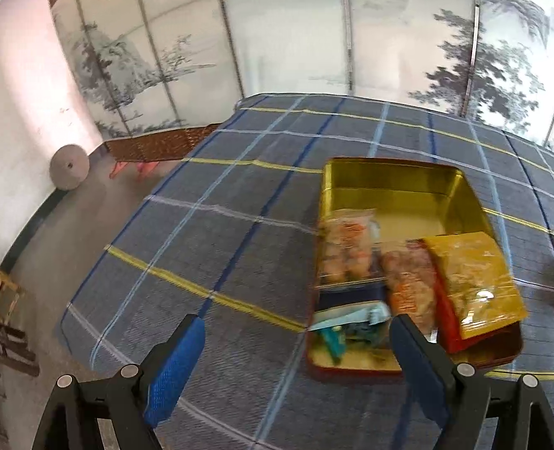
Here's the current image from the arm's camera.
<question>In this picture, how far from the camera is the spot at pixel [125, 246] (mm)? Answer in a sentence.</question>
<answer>Relative to the camera, the spot at pixel [125, 246] sits at a depth of 323 mm.</answer>
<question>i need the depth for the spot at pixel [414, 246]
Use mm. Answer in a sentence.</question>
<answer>Measured from the camera, the spot at pixel [414, 246] is 186 mm away.</answer>
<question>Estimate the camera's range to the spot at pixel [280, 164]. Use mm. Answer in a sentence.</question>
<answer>From where the picture was taken, the spot at pixel [280, 164] is about 387 mm away.</answer>
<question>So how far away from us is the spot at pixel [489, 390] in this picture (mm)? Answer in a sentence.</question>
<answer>The camera's distance to the spot at pixel [489, 390] comes out to 44 mm.</answer>
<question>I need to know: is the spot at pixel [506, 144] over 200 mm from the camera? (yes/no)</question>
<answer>Yes.</answer>
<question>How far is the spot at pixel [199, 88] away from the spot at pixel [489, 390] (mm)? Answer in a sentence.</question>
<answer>The direct distance between the spot at pixel [199, 88] and the spot at pixel [489, 390] works out to 1429 mm.</answer>
